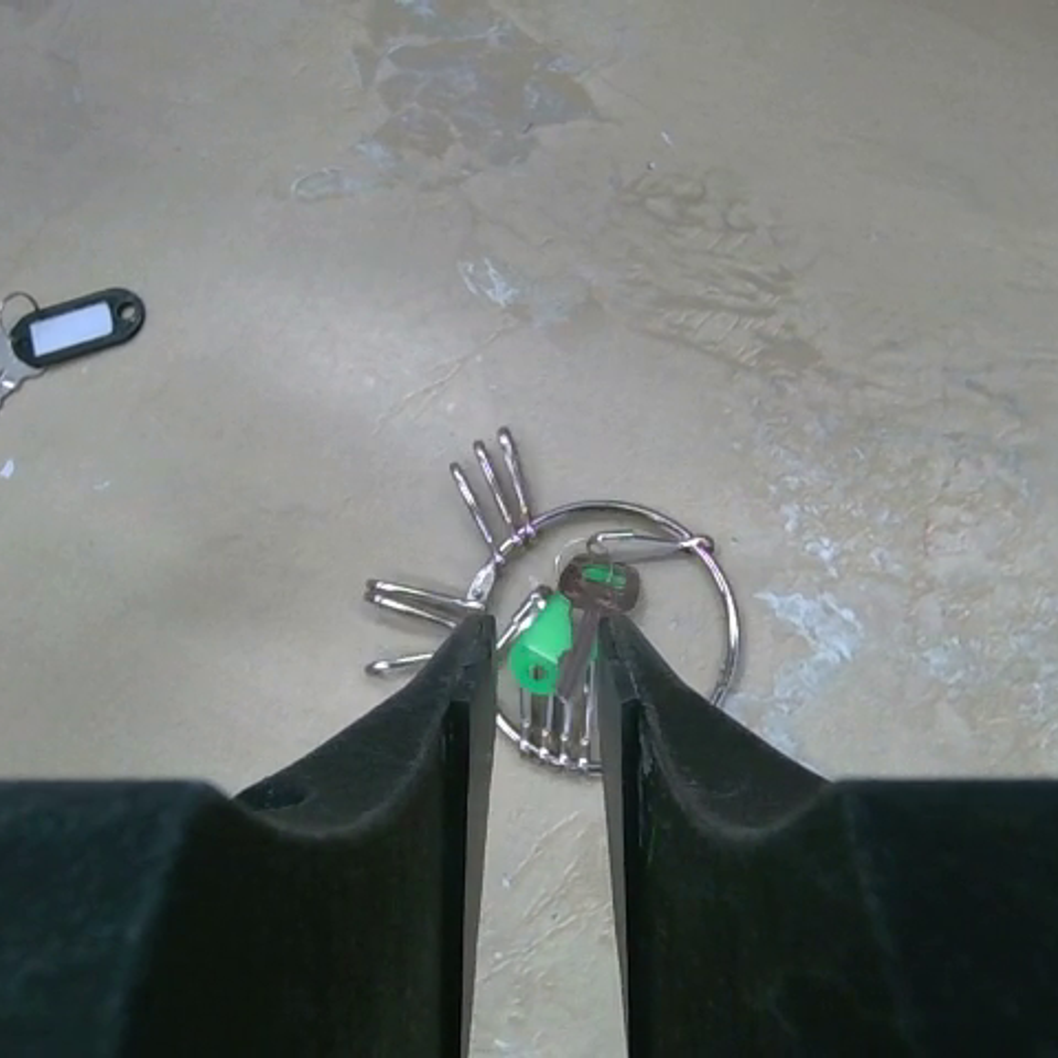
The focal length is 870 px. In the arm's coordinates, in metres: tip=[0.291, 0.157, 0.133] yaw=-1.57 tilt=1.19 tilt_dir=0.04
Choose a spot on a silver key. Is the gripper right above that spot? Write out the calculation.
Silver key: pixel (12, 373)
Spot straight below the gripper: (592, 705)
Offset right in the image ~ -0.209 m
Offset up in the image ~ 0.121 m
Image right, in the arm's axes = (cos(yaw), sin(yaw)) = (cos(-1.57), sin(-1.57)) = (0.001, -1.000)
Image up, in the arm's axes = (-sin(yaw), cos(yaw)) = (1.000, 0.001)
Move = offset right * image right + offset up * image up = -0.209 * (0.001, -1.000) + 0.121 * (1.000, 0.001) = (0.121, 0.209) m
Goal = tip + move = (0.291, 0.157) + (0.121, 0.209) = (0.412, 0.366) m
Length of the move = sqrt(0.121**2 + 0.209**2) = 0.241 m
Lined up (within 0.02 m)? 0.241 >= 0.02, so no
